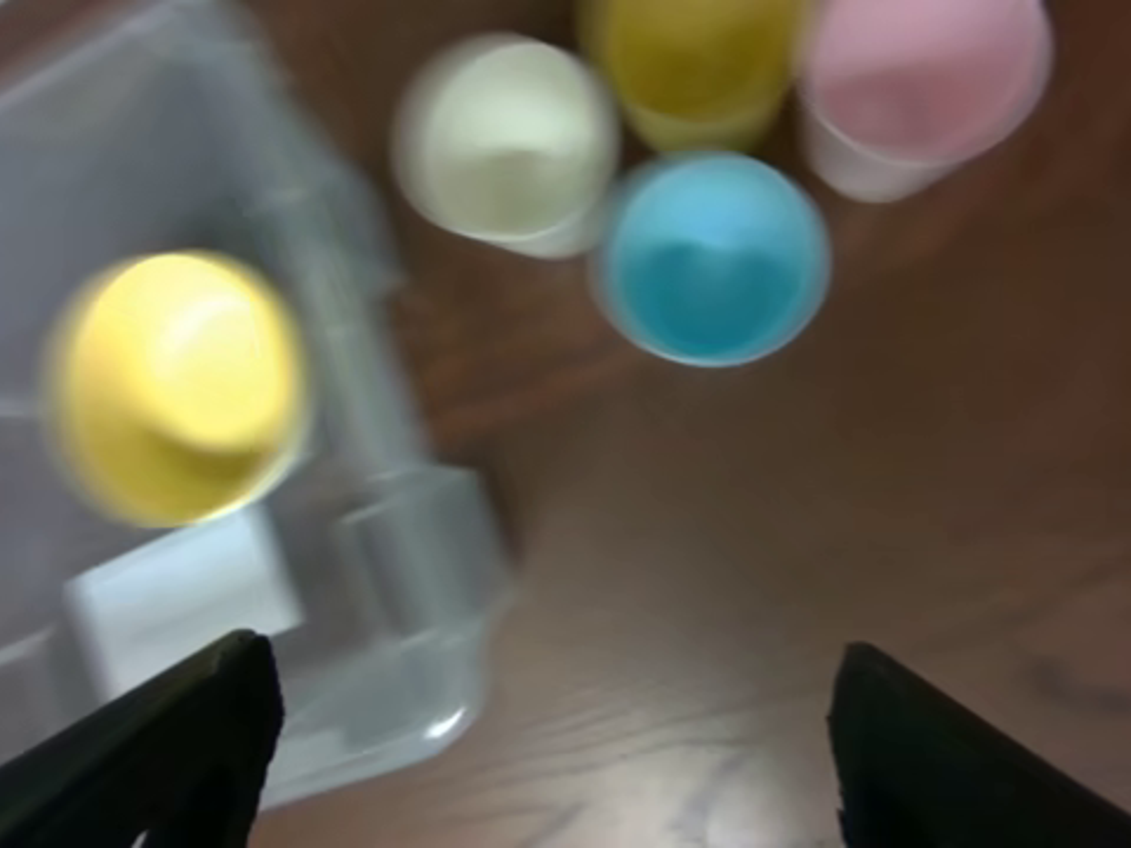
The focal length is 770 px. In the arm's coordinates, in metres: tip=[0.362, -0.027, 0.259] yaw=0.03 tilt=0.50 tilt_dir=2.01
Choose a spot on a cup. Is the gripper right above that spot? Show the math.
Cup: at (710, 274)
Going straight down, the gripper lands at: (669, 513)
Offset right in the picture ≈ 0.018 m
Offset up in the picture ≈ 0.100 m
Picture right, in the arm's axes = (cos(yaw), sin(yaw)) = (cos(0.03), sin(0.03)) = (1.000, 0.030)
Picture up, in the arm's axes = (-sin(yaw), cos(yaw)) = (-0.030, 1.000)
Move = offset right · picture right + offset up · picture up = 0.018 · (1.000, 0.030) + 0.100 · (-0.030, 1.000) = (0.015, 0.101) m
New position = tip + move = (0.362, -0.027) + (0.015, 0.101) = (0.377, 0.074) m
Distance to move = √(0.015² + 0.101²) = 0.102 m
Lined up (within 0.02 m)? 0.102 ≥ 0.02, so no
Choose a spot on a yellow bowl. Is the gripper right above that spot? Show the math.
Yellow bowl: at (177, 356)
Going straight down, the gripper lands at: (669, 513)
Offset right in the picture ≈ -0.236 m
Offset up in the picture ≈ 0.072 m
Picture right, in the arm's axes = (cos(yaw), sin(yaw)) = (cos(0.03), sin(0.03)) = (1.000, 0.030)
Picture up, in the arm's axes = (-sin(yaw), cos(yaw)) = (-0.030, 1.000)
Move = offset right · picture right + offset up · picture up = -0.236 · (1.000, 0.030) + 0.072 · (-0.030, 1.000) = (-0.238, 0.065) m
New position = tip + move = (0.362, -0.027) + (-0.238, 0.065) = (0.124, 0.038) m
Distance to move = √((-0.238)² + 0.065²) = 0.247 m
Lined up (within 0.02 m)? 0.247 ≥ 0.02, so no
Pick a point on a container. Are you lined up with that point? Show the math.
Container: at (140, 151)
Going straight down, the gripper lands at: (669, 513)
Offset right in the picture ≈ -0.223 m
Offset up in the picture ≈ 0.157 m
Picture right, in the arm's axes = (cos(yaw), sin(yaw)) = (cos(0.03), sin(0.03)) = (1.000, 0.030)
Picture up, in the arm's axes = (-sin(yaw), cos(yaw)) = (-0.030, 1.000)
Move = offset right · picture right + offset up · picture up = -0.223 · (1.000, 0.030) + 0.157 · (-0.030, 1.000) = (-0.228, 0.150) m
New position = tip + move = (0.362, -0.027) + (-0.228, 0.150) = (0.134, 0.123) m
Distance to move = √((-0.228)² + 0.150²) = 0.273 m
Lined up (within 0.02 m)? 0.273 ≥ 0.02, so no
